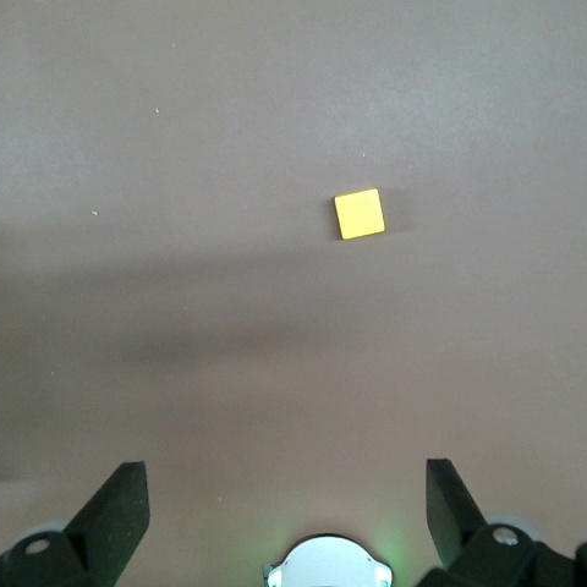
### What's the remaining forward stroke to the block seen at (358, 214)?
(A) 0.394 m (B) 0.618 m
A

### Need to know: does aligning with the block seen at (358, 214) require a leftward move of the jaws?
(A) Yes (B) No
B

